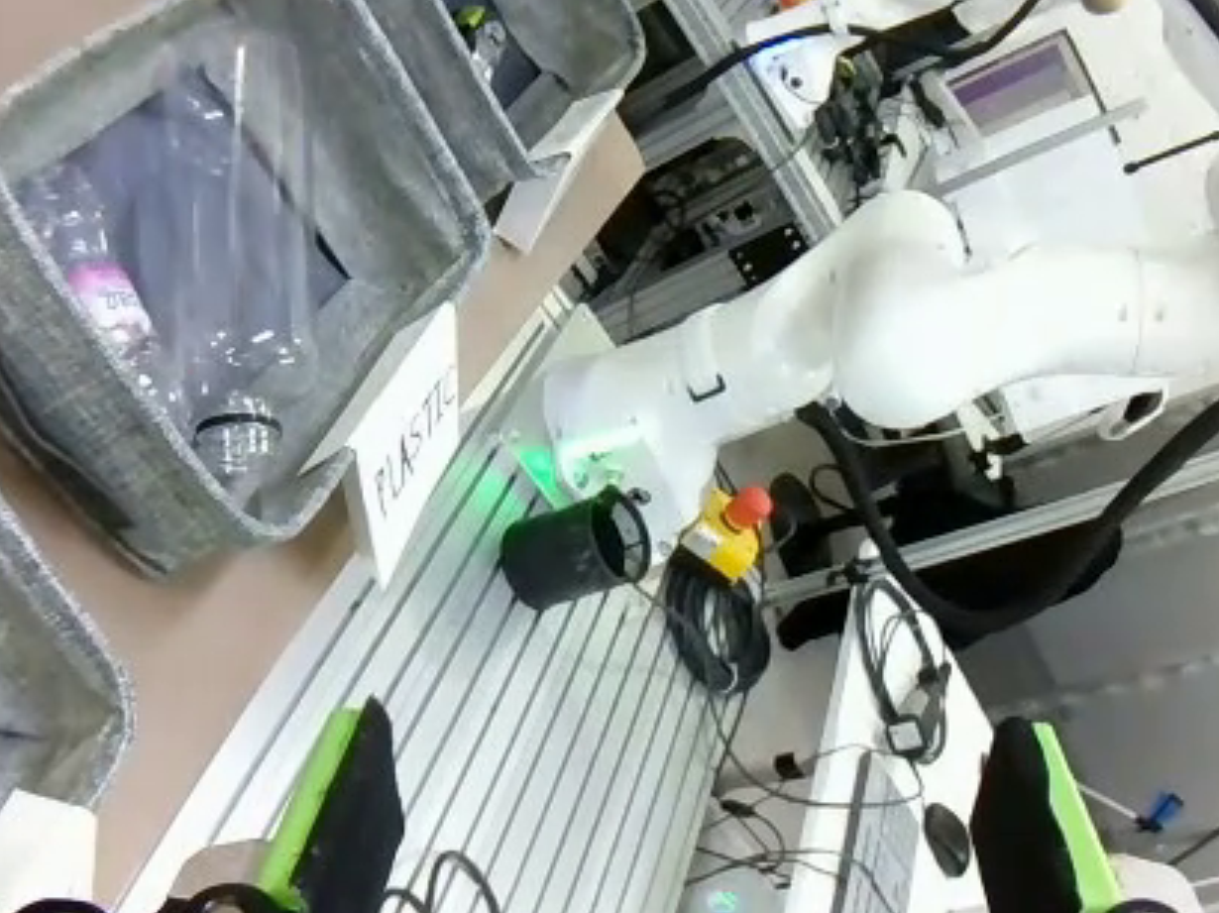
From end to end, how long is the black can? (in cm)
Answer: 12.5 centimeters
